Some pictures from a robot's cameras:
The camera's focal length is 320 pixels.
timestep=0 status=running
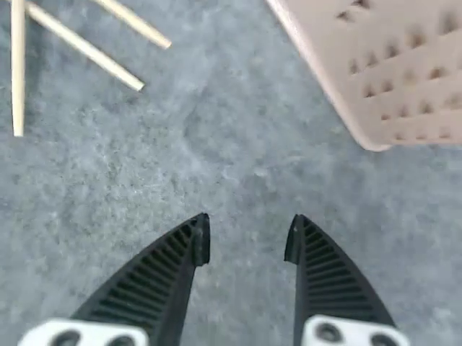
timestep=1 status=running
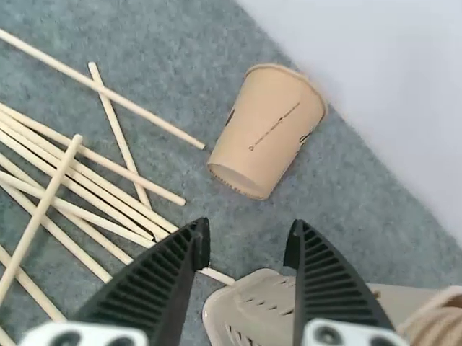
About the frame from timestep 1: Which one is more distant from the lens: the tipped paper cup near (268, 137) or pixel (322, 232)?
pixel (322, 232)
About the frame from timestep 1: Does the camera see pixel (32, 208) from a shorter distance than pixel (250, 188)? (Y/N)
Y
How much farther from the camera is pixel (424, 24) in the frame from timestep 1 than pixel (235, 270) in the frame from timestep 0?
37 millimetres
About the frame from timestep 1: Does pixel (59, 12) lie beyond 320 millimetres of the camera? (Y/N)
N
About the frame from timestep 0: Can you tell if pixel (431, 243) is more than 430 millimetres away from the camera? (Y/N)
N
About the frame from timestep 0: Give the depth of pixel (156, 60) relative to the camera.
189 millimetres
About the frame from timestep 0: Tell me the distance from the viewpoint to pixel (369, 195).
220 millimetres
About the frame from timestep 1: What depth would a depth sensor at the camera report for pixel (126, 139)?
251 millimetres
